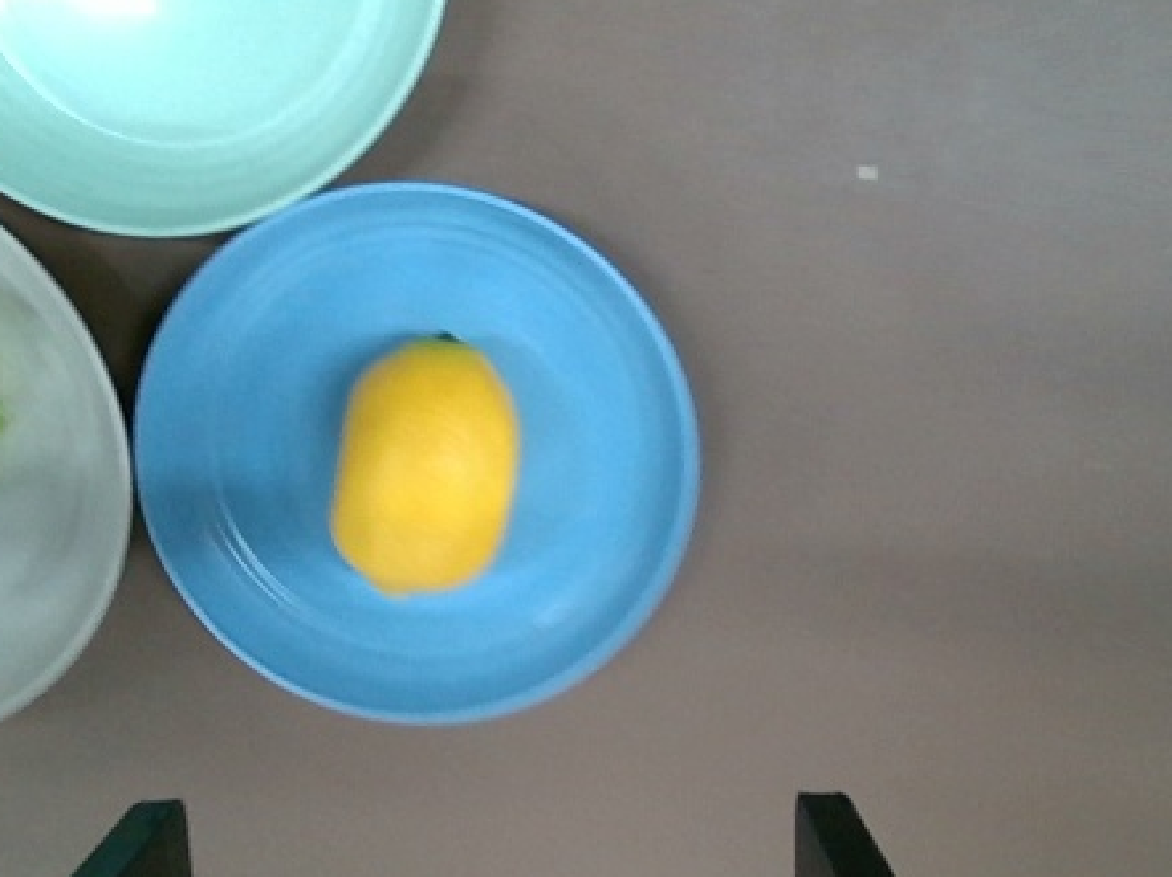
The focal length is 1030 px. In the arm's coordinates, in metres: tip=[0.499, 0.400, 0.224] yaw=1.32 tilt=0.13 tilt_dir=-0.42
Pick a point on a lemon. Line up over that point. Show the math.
Lemon: pixel (425, 464)
Going straight down, the gripper lands at: (538, 460)
Gap right in the picture ≈ -0.033 m
Gap up in the picture ≈ 0.012 m
Picture right, in the arm's axes = (cos(yaw), sin(yaw)) = (cos(1.32), sin(1.32)) = (0.248, 0.969)
Picture up, in the arm's axes = (-sin(yaw), cos(yaw)) = (-0.969, 0.248)
Move = gap right × picture right + gap up × picture up = -0.033 × (0.248, 0.969) + 0.012 × (-0.969, 0.248) = (-0.020, -0.029) m
Target = tip + move = (0.499, 0.400) + (-0.020, -0.029) = (0.479, 0.371) m
Length of the move = √((-0.020)² + (-0.029)²) = 0.035 m
Already lined up (within 0.02 m)? 0.035 ≥ 0.02, so no
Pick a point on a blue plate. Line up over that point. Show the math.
Blue plate: pixel (582, 359)
Going straight down, the gripper lands at: (538, 460)
Gap right in the picture ≈ 0.016 m
Gap up in the picture ≈ 0.037 m
Picture right, in the arm's axes = (cos(yaw), sin(yaw)) = (cos(1.32), sin(1.32)) = (0.248, 0.969)
Picture up, in the arm's axes = (-sin(yaw), cos(yaw)) = (-0.969, 0.248)
Move = gap right × picture right + gap up × picture up = 0.016 × (0.248, 0.969) + 0.037 × (-0.969, 0.248) = (-0.032, 0.025) m
Target = tip + move = (0.499, 0.400) + (-0.032, 0.025) = (0.467, 0.425) m
Length of the move = √((-0.032)² + 0.025²) = 0.041 m
Already lined up (within 0.02 m)? 0.041 ≥ 0.02, so no
